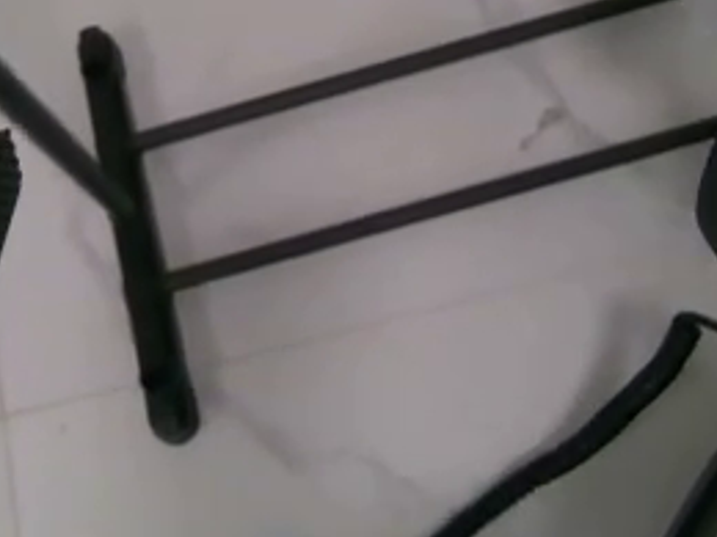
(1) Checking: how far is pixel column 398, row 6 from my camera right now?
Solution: about 86.7 cm
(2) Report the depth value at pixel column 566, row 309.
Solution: about 79.2 cm
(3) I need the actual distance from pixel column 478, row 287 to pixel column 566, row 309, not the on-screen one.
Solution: about 7.6 cm
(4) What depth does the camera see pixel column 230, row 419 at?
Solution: about 78.0 cm
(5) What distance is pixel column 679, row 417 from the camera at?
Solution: about 76.8 cm
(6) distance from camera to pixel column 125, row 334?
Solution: about 80.2 cm
